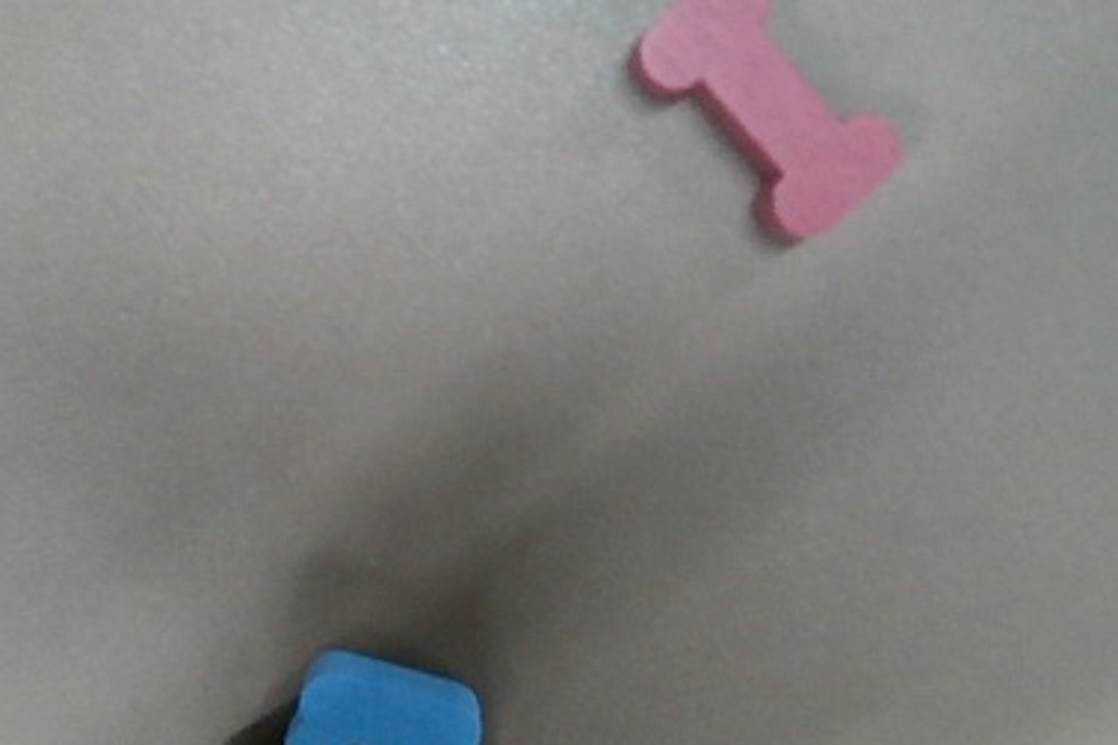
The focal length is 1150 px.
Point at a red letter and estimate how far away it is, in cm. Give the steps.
Pixel: (773, 137)
Edge pixels: (678, 3), (857, 208)
Span in pixels = √((857 − 678)² + (208 − 3)²) = 272 px
Actual span ≈ 3.2 cm
Distance = focal length × actual span / span in pixels = 1150 × 3.2 / 272 = 13.5 cm
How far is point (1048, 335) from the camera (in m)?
0.143
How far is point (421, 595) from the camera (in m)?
0.151
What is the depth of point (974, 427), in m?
0.146
